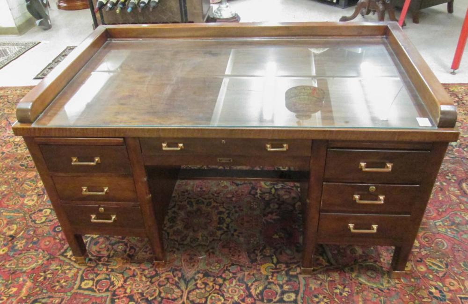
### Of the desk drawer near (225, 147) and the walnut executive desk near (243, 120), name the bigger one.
the walnut executive desk

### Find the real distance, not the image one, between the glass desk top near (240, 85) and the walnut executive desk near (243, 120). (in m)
0.27 m

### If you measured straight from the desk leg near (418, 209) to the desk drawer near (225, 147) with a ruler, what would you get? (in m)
0.78 m

